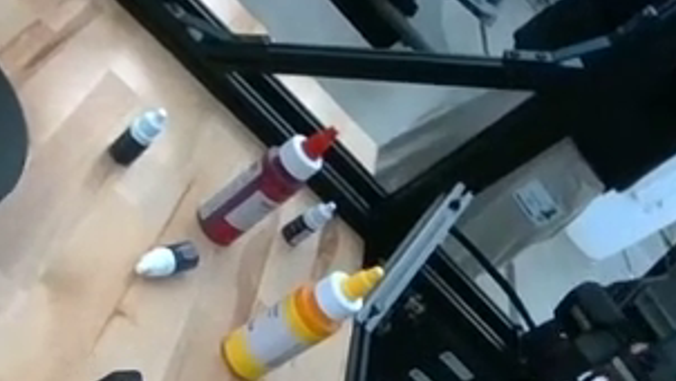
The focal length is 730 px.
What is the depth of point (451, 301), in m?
0.71
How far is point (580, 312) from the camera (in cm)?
68.9
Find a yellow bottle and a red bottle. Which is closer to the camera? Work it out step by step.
Yellow bottle: at (307, 317), depth ≈ 43.1 cm
Red bottle: at (271, 180), depth ≈ 48.2 cm
Comparison: 43.1 < 48.2
Answer: yellow bottle
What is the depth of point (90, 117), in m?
0.49
